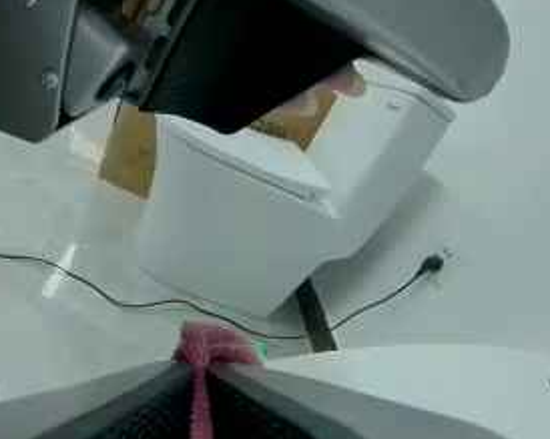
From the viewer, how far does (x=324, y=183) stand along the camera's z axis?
0.706 metres

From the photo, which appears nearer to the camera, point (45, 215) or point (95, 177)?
point (45, 215)

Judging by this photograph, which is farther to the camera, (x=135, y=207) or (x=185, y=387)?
(x=135, y=207)

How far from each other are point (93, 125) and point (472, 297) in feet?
5.161

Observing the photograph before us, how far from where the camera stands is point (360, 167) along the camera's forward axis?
0.690 meters

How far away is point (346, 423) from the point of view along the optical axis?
5.5 cm

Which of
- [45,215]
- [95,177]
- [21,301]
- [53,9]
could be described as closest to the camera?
[53,9]

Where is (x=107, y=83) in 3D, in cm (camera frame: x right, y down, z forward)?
(-5.8, -4.9, 9.0)

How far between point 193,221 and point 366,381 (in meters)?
0.562

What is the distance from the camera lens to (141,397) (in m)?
0.058

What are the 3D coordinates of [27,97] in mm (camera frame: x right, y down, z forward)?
(-84, -43, 77)

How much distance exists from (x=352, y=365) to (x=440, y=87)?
145 mm

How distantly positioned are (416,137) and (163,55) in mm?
639

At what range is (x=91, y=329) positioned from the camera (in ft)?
1.752

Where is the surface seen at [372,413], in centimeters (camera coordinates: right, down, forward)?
(2.2, 4.0, 5.9)

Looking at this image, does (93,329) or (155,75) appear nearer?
(155,75)

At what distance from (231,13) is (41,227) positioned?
2.652 ft

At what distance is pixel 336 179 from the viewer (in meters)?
0.754

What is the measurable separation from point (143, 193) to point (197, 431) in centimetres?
103.4

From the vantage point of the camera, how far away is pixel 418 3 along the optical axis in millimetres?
71

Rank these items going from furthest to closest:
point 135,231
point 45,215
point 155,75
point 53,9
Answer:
point 135,231
point 45,215
point 155,75
point 53,9

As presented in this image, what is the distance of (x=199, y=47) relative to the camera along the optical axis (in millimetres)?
109

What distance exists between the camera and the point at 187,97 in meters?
0.120
